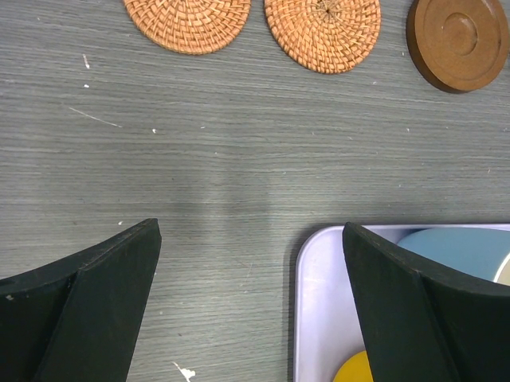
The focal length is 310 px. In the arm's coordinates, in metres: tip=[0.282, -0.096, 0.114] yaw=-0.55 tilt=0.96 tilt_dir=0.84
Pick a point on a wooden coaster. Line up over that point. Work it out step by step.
Wooden coaster: at (457, 37)
Going straight down, the gripper lands at: (219, 220)
Error right in the picture ≈ 0.221 m
Error up in the picture ≈ 0.175 m
Picture right, in the arm's axes = (cos(yaw), sin(yaw)) = (cos(-0.55), sin(-0.55)) = (0.853, -0.523)
Picture up, in the arm's axes = (-sin(yaw), cos(yaw)) = (0.523, 0.853)
Move = error right × picture right + error up × picture up = 0.221 × (0.853, -0.523) + 0.175 × (0.523, 0.853) = (0.280, 0.034) m
Goal = tip + move = (0.282, -0.096) + (0.280, 0.034) = (0.562, -0.062) m
Length of the move = √(0.280² + 0.034²) = 0.282 m
Lined up to begin with (within 0.02 m)? 0.282 ≥ 0.02, so no
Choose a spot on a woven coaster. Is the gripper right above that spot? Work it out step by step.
Woven coaster: at (328, 35)
Going straight down, the gripper lands at: (219, 220)
Error right in the picture ≈ 0.087 m
Error up in the picture ≈ 0.157 m
Picture right, in the arm's axes = (cos(yaw), sin(yaw)) = (cos(-0.55), sin(-0.55)) = (0.853, -0.523)
Picture up, in the arm's axes = (-sin(yaw), cos(yaw)) = (0.523, 0.853)
Move = error right × picture right + error up × picture up = 0.087 × (0.853, -0.523) + 0.157 × (0.523, 0.853) = (0.156, 0.088) m
Goal = tip + move = (0.282, -0.096) + (0.156, 0.088) = (0.438, -0.008) m
Length of the move = √(0.156² + 0.088²) = 0.179 m
Lined up (within 0.02 m)? 0.179 ≥ 0.02, so no
